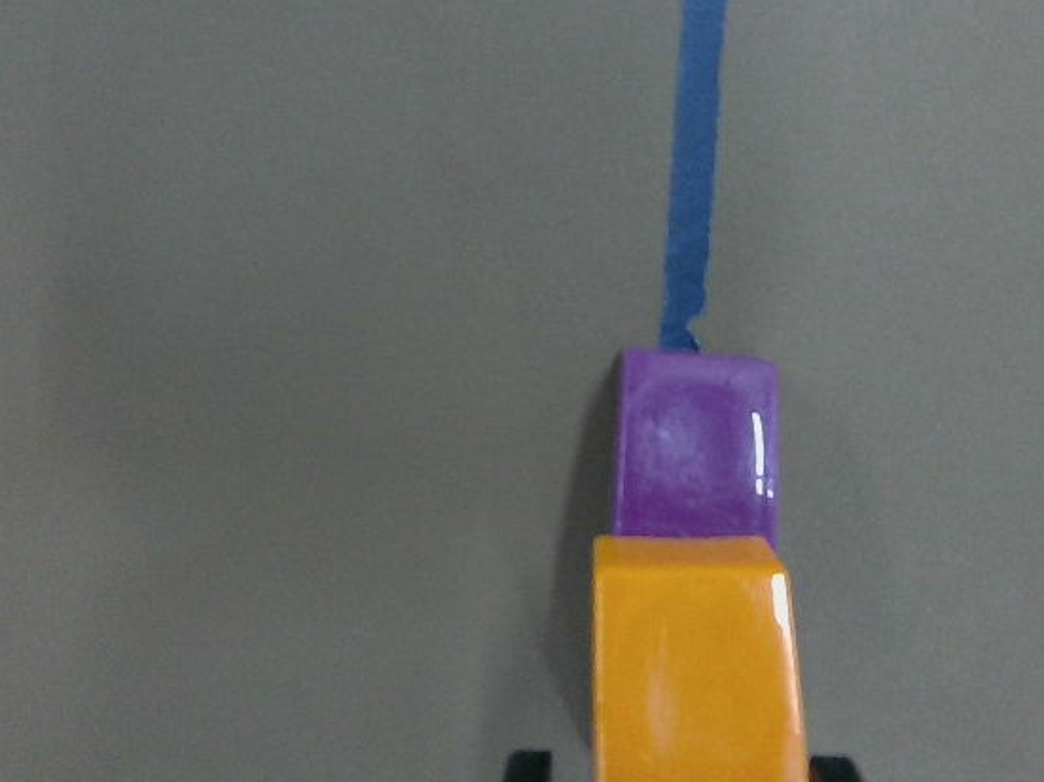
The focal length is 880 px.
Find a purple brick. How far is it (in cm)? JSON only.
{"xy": [696, 440], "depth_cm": 18.1}
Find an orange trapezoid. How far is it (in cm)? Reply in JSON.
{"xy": [692, 657], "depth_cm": 14.1}
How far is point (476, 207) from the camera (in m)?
0.193
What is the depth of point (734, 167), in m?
0.194
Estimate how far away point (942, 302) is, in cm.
19.5
